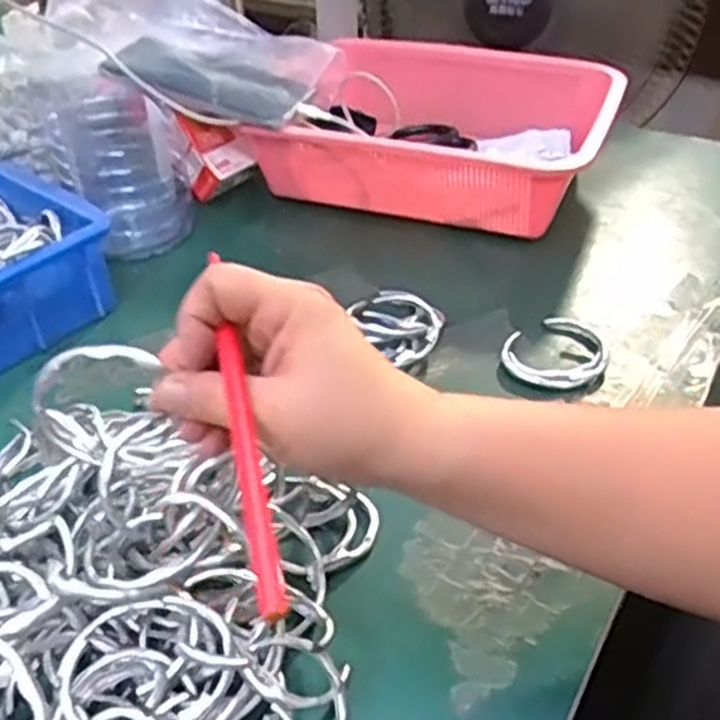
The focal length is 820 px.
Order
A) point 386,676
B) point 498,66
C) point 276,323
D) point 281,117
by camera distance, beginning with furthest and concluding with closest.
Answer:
point 498,66
point 281,117
point 386,676
point 276,323

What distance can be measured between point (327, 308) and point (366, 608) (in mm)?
153

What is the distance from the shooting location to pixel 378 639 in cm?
37.7

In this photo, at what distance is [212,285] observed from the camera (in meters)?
0.323

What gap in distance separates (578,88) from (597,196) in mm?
103

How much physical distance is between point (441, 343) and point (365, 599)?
0.205 metres

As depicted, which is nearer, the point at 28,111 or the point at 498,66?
the point at 28,111

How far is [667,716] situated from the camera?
521 mm

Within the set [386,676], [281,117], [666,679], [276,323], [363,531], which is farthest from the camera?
[281,117]

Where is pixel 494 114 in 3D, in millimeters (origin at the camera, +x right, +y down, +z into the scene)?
(129, -235, 783)

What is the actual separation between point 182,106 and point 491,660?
0.468m

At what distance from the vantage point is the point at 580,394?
1.685ft

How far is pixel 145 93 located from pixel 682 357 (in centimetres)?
43.7

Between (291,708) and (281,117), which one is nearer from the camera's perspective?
(291,708)

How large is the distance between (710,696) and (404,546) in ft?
0.796

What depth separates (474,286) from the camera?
595 millimetres

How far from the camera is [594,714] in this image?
54.3 centimetres

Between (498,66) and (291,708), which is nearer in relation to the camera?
(291,708)

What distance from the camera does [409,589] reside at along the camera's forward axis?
40.2cm

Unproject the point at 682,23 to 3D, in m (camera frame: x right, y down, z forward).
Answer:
(0.348, -0.363, 0.881)

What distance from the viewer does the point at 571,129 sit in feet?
2.465

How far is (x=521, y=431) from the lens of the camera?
33.2cm

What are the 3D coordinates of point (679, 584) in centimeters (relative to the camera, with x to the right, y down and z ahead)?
(13.0, 9.1, 33.4)
